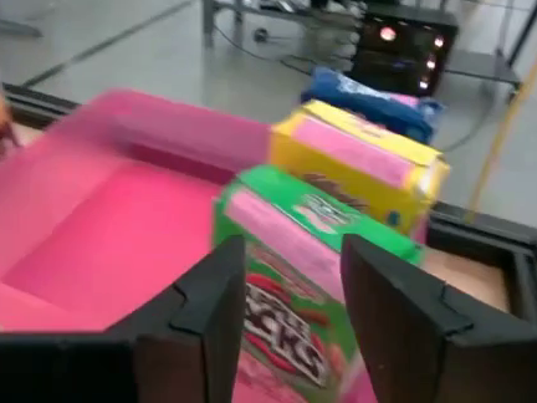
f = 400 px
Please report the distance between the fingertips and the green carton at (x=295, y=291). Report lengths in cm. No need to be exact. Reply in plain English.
roughly 5 centimeters
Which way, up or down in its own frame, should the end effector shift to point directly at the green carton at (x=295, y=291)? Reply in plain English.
Move the gripper down.
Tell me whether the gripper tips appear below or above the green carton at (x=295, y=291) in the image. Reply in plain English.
In the image, the gripper tips are above the green carton at (x=295, y=291).
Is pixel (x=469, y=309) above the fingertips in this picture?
No.
